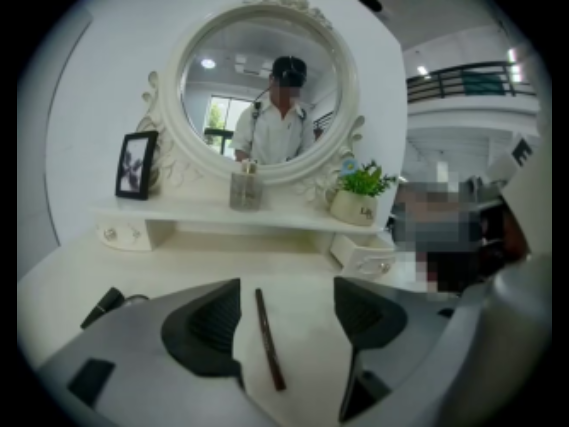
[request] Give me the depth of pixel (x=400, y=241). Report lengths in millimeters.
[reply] 87 mm.
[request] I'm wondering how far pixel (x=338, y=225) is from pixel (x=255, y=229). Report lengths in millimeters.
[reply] 211 mm.
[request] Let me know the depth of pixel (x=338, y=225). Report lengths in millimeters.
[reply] 283 mm.
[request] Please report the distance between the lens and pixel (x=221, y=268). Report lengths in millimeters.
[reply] 215 mm.
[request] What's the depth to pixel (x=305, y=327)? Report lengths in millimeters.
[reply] 137 mm.
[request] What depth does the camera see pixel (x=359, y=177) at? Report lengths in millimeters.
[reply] 264 mm.
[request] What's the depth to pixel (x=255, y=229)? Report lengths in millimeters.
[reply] 349 mm.
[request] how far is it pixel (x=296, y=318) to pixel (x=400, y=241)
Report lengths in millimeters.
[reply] 158 mm.
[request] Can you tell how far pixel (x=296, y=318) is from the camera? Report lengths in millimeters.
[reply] 150 mm.
